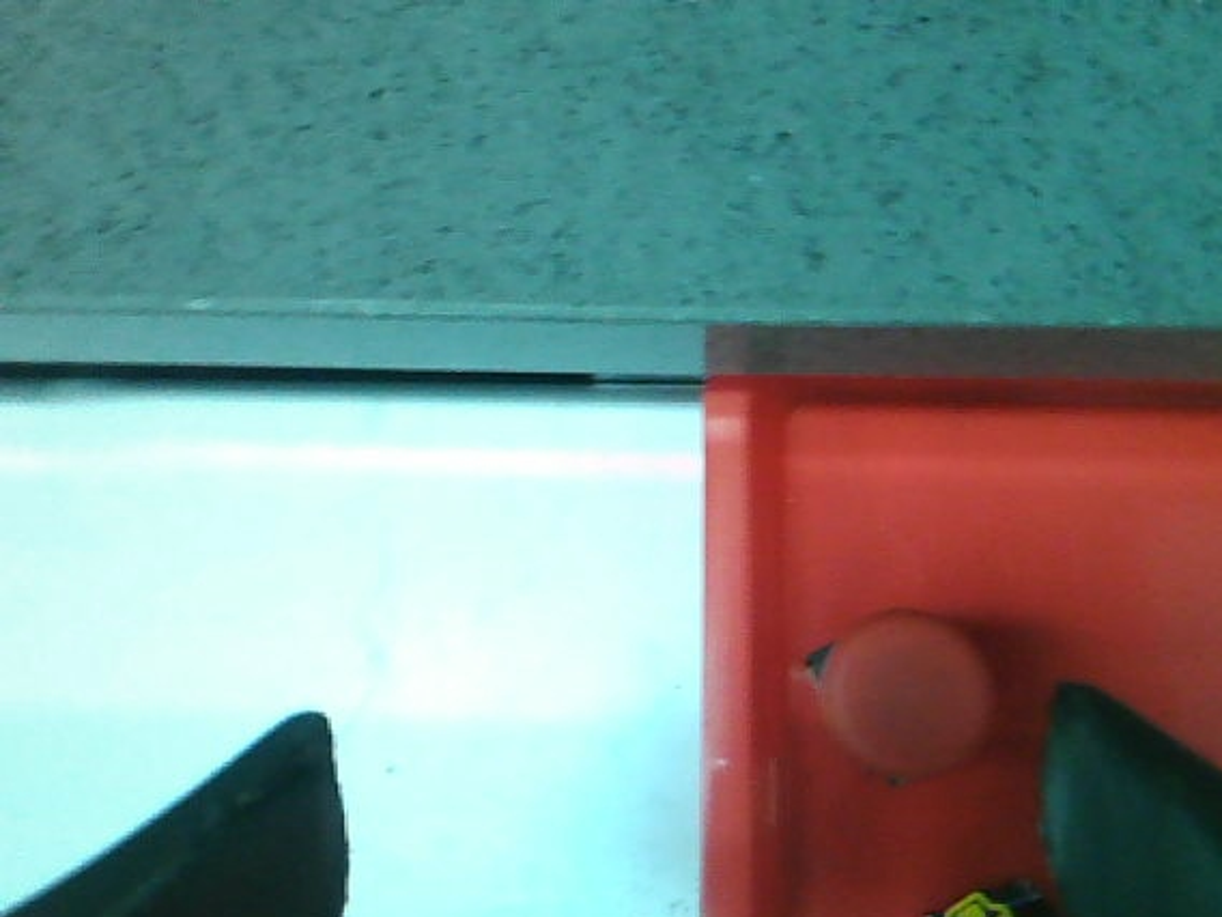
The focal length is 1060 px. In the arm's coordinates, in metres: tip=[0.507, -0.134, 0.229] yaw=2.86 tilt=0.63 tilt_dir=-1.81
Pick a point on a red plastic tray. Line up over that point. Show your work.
Red plastic tray: at (1164, 547)
Going straight down, the gripper lands at: (727, 784)
Gap right in the picture ≈ 0.128 m
Gap up in the picture ≈ 0.064 m
Picture right, in the arm's axes = (cos(yaw), sin(yaw)) = (cos(2.86), sin(2.86)) = (-0.961, 0.278)
Picture up, in the arm's axes = (-sin(yaw), cos(yaw)) = (-0.278, -0.961)
Move = gap right * picture right + gap up * picture up = 0.128 * (-0.961, 0.278) + 0.064 * (-0.278, -0.961) = (-0.141, -0.026) m
New position = tip + move = (0.507, -0.134) + (-0.141, -0.026) = (0.366, -0.160) m
Distance to move = sqrt((-0.141)^2 + (-0.026)^2) = 0.143 m
Lined up before moving (within 0.02 m)? 0.143 >= 0.02, so no
